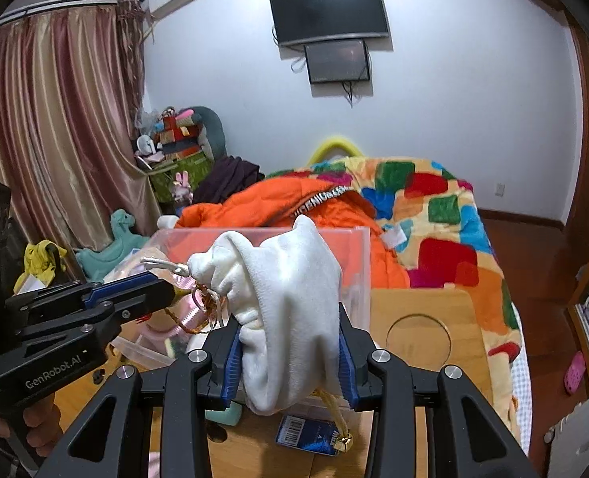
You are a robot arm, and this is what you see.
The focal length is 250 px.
Input: How do the spot at pixel (250, 101) and the wooden lap table @ (422, 315) compare, which is closer to the camera?
Output: the wooden lap table @ (422, 315)
Input: Depth of the spot at pixel (291, 249) from the viewer (metres)?
Output: 0.103 metres
Input: Tell me the distance between the blue packet @ (311, 435) and the white drawstring pouch @ (287, 291). [metres]
Output: 0.140 metres
Input: Camera distance of the white drawstring pouch @ (287, 291) (metres)?
Output: 0.086 metres
Input: What's the range from the camera to the blue packet @ (311, 435) (metres)?
Output: 0.141 metres
Input: please estimate depth for the spot at pixel (360, 160)
[metres]
Output: 0.995 metres
Input: How far back from the lens is the spot at pixel (409, 382) (metres)?
Output: 0.060 metres
Input: Not the pixel distance, the real one: how far is the wooden lap table @ (422, 315) from the spot at pixel (315, 116) (metres)?
Output: 1.637 metres
